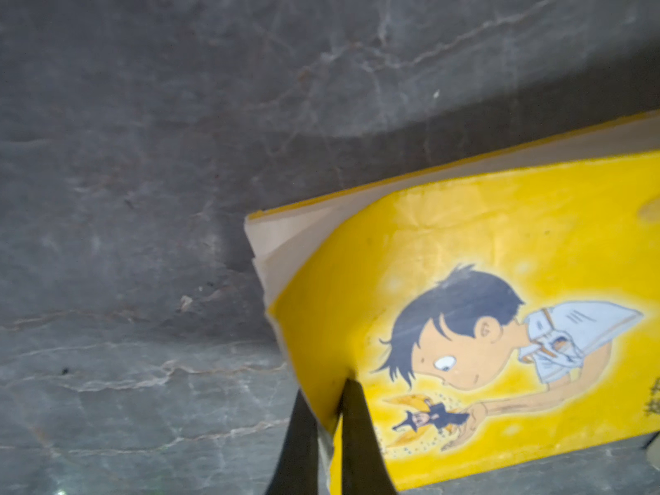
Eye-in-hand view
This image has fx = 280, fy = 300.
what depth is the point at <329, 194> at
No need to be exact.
8 cm.
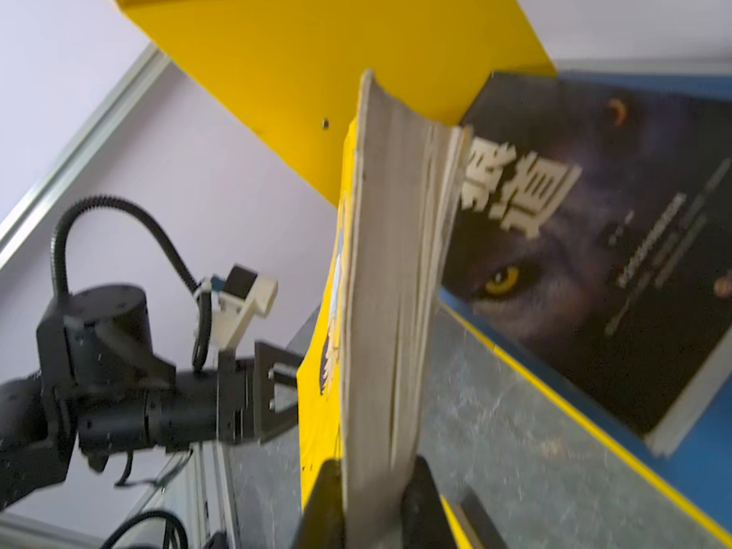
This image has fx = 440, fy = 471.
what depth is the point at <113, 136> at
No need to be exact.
56 cm.
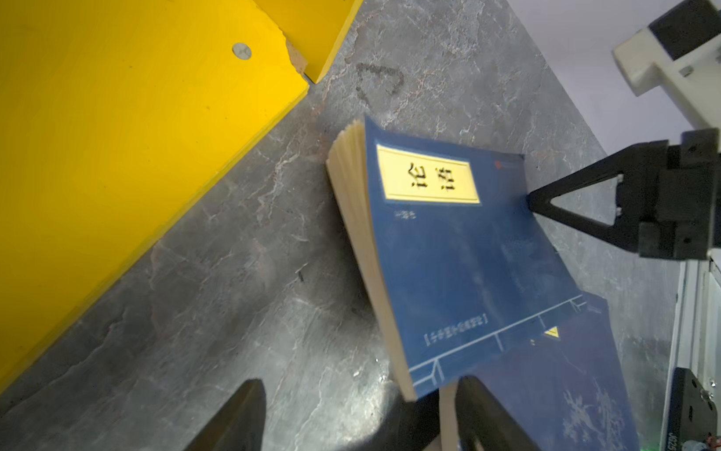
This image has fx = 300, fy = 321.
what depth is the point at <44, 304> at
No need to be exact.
11 cm.
